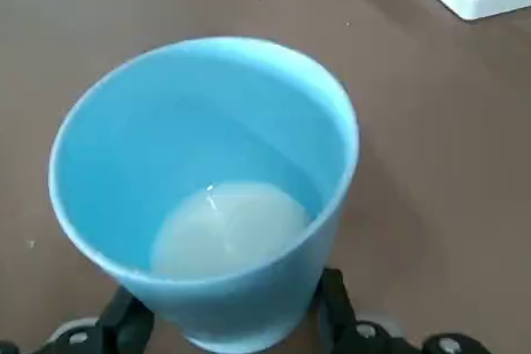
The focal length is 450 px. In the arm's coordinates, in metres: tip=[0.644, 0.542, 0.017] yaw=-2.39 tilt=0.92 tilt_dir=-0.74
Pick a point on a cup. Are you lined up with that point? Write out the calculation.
Cup: at (209, 185)
Going straight down, the gripper lands at: (237, 284)
Gap right in the image ≈ -0.010 m
Gap up in the image ≈ 0.032 m
Image right, in the arm's axes = (cos(yaw), sin(yaw)) = (cos(-2.39), sin(-2.39)) = (-0.731, -0.683)
Image up, in the arm's axes = (-sin(yaw), cos(yaw)) = (0.683, -0.731)
Move = gap right × image right + gap up × image up = -0.010 × (-0.731, -0.683) + 0.032 × (0.683, -0.731) = (0.029, -0.017) m
Target = tip + move = (0.644, 0.542) + (0.029, -0.017) = (0.673, 0.525) m
Distance to move = √(0.029² + (-0.017)²) = 0.034 m
Lined up (within 0.02 m)? 0.034 ≥ 0.02, so no
